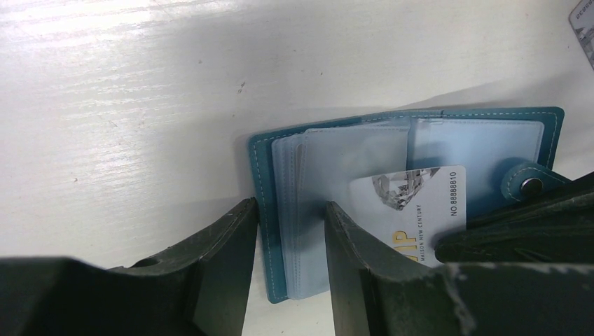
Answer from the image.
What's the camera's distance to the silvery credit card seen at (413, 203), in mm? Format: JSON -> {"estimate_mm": 157}
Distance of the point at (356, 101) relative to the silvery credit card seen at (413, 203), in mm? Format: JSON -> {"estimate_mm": 60}
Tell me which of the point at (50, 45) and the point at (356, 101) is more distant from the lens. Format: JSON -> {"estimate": "point at (356, 101)"}
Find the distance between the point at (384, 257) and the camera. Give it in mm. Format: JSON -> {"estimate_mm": 78}
